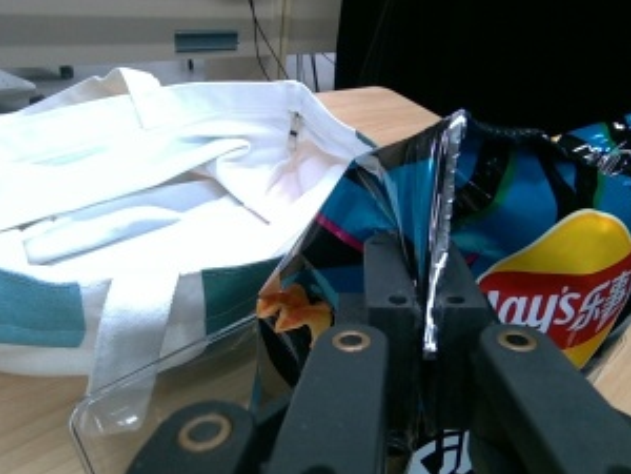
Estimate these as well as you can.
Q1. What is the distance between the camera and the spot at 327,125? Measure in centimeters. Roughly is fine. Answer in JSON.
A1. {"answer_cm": 36}

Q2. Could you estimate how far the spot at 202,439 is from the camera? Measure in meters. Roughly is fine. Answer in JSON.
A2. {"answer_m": 0.06}

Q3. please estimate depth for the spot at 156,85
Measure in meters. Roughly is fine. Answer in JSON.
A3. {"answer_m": 0.38}

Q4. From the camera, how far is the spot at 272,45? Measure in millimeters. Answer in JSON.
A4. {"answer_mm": 1647}

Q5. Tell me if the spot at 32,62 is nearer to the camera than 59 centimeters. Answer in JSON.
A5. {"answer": false}

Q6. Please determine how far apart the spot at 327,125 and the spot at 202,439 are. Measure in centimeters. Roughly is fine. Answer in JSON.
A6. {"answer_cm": 33}

